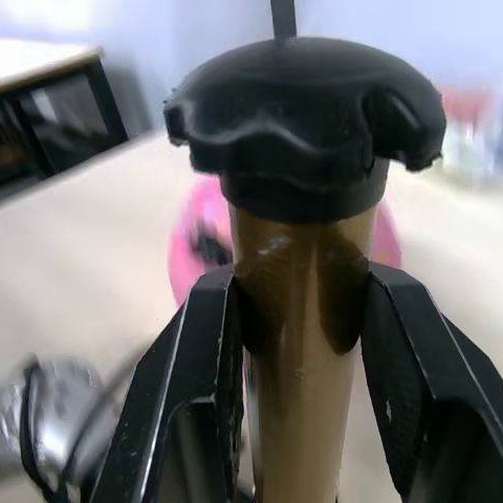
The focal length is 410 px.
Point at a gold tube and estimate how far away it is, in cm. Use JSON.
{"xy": [301, 275], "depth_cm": 7.4}
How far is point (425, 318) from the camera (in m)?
0.067
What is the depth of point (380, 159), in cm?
6.6
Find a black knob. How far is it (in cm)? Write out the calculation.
Pixel: (301, 121)
Opposite edges: (187, 144), (442, 113)
Size in pixels = √((442 - 187)² + (144 - 113)²) = 257 px
True size ≈ 4.0 cm
Distance = focal length × true size / size in pixels = 410 × 4.0 / 257 = 6.4 cm
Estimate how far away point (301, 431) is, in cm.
10.0
